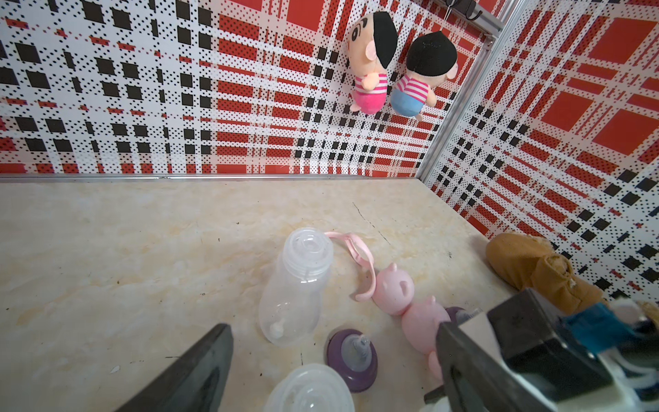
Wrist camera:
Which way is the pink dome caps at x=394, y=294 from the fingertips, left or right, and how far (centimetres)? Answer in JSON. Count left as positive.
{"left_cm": -9.5}

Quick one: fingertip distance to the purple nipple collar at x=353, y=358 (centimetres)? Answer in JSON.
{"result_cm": 22.3}

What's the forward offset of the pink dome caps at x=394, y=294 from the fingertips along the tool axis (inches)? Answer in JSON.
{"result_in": 7.8}

